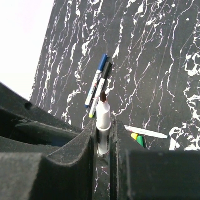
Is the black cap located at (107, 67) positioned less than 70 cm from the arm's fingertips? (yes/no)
yes
